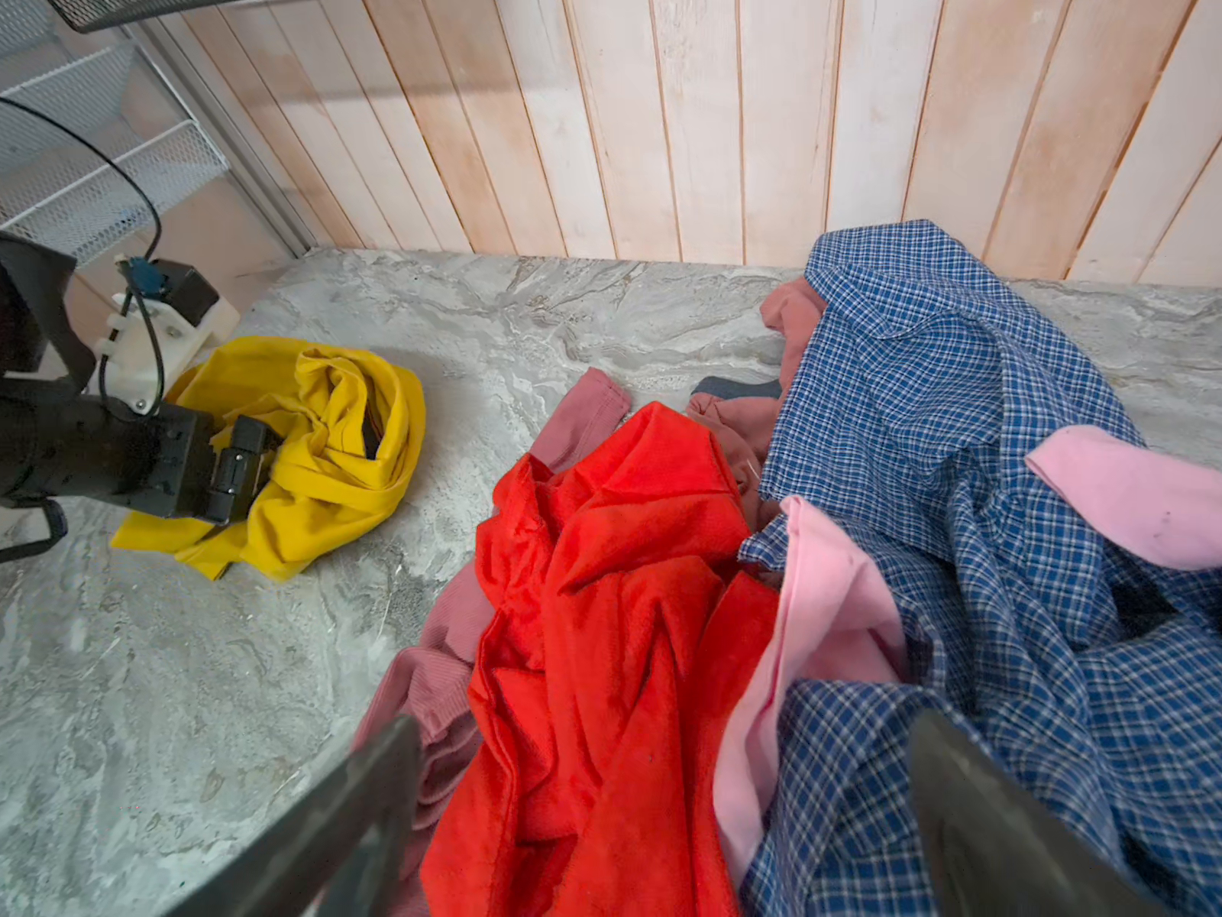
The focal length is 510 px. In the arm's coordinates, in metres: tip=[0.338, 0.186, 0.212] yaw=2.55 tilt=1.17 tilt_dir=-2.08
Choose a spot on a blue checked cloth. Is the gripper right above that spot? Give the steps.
Blue checked cloth: pixel (1210, 737)
Spot straight below the gripper: (715, 814)
Offset right in the image: about 0.162 m
Offset up in the image: about 0.016 m
Image right, in the arm's axes = (cos(yaw), sin(yaw)) = (cos(2.55), sin(2.55)) = (-0.830, 0.558)
Image up, in the arm's axes = (-sin(yaw), cos(yaw)) = (-0.558, -0.830)
Move = offset right * image right + offset up * image up = 0.162 * (-0.830, 0.558) + 0.016 * (-0.558, -0.830) = (-0.143, 0.077) m
Target = tip + move = (0.338, 0.186) + (-0.143, 0.077) = (0.195, 0.263) m
Length of the move = sqrt((-0.143)^2 + 0.077^2) = 0.162 m
Lined up (within 0.02 m)? 0.162 >= 0.02, so no
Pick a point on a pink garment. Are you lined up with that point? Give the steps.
Pink garment: pixel (1189, 517)
Spot straight below the gripper: (715, 814)
Offset right in the image: about 0.189 m
Offset up in the image: about 0.083 m
Image right, in the arm's axes = (cos(yaw), sin(yaw)) = (cos(2.55), sin(2.55)) = (-0.830, 0.558)
Image up, in the arm's axes = (-sin(yaw), cos(yaw)) = (-0.558, -0.830)
Move = offset right * image right + offset up * image up = 0.189 * (-0.830, 0.558) + 0.083 * (-0.558, -0.830) = (-0.203, 0.037) m
Target = tip + move = (0.338, 0.186) + (-0.203, 0.037) = (0.135, 0.223) m
Length of the move = sqrt((-0.203)^2 + 0.037^2) = 0.206 m
Lined up (within 0.02 m)? 0.206 >= 0.02, so no
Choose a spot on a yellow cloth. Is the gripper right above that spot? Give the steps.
Yellow cloth: pixel (303, 387)
Spot straight below the gripper: (715, 814)
Offset right in the image: about -0.273 m
Offset up in the image: about 0.245 m
Image right, in the arm's axes = (cos(yaw), sin(yaw)) = (cos(2.55), sin(2.55)) = (-0.830, 0.558)
Image up, in the arm's axes = (-sin(yaw), cos(yaw)) = (-0.558, -0.830)
Move = offset right * image right + offset up * image up = -0.273 * (-0.830, 0.558) + 0.245 * (-0.558, -0.830) = (0.090, -0.356) m
Target = tip + move = (0.338, 0.186) + (0.090, -0.356) = (0.428, -0.170) m
Length of the move = sqrt(0.090^2 + (-0.356)^2) = 0.367 m
Lined up (within 0.02 m)? 0.367 >= 0.02, so no
